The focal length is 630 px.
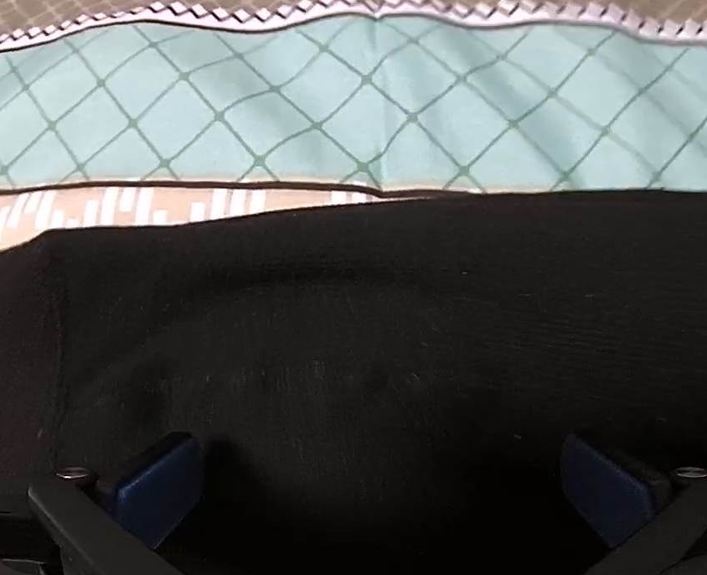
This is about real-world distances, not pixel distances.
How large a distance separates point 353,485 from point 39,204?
158mm

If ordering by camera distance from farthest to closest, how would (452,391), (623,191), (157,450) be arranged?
(623,191) > (452,391) > (157,450)

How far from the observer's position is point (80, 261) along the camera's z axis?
0.646ft

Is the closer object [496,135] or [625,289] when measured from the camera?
[625,289]

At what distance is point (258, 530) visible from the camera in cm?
15.7

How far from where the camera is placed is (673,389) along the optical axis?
0.17 meters

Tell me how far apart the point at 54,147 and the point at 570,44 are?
21.2cm

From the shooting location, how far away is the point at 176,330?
186 mm

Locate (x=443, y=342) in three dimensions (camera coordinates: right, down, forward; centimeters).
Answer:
(2.6, 1.6, 17.9)

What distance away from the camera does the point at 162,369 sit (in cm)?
18.0

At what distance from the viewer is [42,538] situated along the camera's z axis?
8.5 cm

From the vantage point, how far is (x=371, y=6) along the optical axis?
249mm

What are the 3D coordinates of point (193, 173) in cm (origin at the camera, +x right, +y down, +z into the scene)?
(-5.8, -4.1, 21.9)

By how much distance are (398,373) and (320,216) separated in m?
0.06

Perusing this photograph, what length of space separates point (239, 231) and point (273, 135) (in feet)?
0.14

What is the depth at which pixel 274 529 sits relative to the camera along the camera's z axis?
15.8 cm

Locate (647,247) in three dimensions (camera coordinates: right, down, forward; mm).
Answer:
(95, -13, 188)

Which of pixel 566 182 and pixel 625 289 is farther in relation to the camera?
pixel 566 182

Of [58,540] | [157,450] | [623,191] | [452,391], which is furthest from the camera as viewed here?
[623,191]

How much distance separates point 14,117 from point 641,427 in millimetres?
260

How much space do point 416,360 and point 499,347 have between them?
2.4 cm

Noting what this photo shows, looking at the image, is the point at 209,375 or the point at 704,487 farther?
the point at 209,375

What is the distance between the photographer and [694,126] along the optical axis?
21.3 centimetres
